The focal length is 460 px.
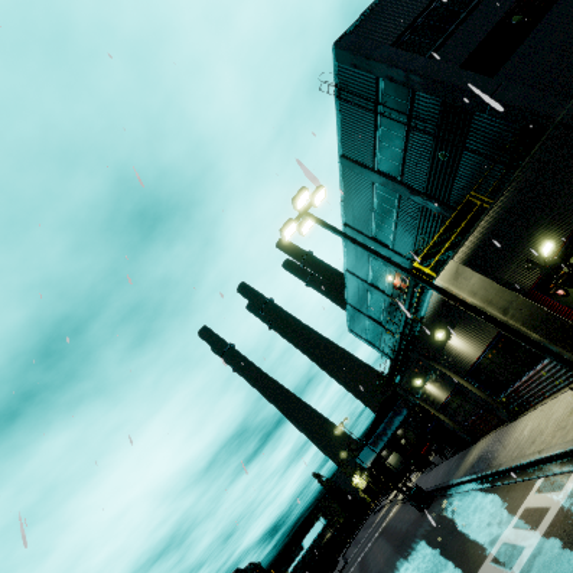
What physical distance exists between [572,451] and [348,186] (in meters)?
22.9

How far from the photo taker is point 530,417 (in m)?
18.7

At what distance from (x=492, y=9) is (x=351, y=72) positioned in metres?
6.39

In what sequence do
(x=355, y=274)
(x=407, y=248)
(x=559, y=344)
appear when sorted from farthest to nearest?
(x=355, y=274), (x=407, y=248), (x=559, y=344)

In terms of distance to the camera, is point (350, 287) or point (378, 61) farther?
point (350, 287)

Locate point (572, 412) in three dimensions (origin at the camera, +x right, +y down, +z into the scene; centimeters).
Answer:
(757, 330, 1396)

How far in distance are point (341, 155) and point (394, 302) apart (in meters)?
17.1

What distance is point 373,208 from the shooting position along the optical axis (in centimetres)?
3227

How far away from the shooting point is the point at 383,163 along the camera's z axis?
91.2 ft

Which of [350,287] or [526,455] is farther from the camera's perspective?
[350,287]

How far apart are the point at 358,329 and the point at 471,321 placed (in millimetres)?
38659

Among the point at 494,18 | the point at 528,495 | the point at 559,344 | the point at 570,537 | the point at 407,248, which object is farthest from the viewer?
the point at 407,248

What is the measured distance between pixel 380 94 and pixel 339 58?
265cm

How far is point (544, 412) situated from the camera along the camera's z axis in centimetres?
1713

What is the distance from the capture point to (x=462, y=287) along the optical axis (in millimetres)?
16328

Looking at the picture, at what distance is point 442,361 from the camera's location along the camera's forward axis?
22.9 metres

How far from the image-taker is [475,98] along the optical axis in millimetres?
19900

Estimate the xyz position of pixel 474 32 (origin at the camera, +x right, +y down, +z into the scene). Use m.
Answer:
(8.14, -11.30, 21.34)

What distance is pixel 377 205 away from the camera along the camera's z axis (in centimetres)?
3188

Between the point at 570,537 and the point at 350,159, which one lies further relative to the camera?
the point at 350,159

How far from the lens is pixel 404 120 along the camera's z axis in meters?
23.8

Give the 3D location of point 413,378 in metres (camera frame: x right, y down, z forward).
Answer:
(7.09, 5.14, 28.13)

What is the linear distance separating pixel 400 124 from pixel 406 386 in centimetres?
1565
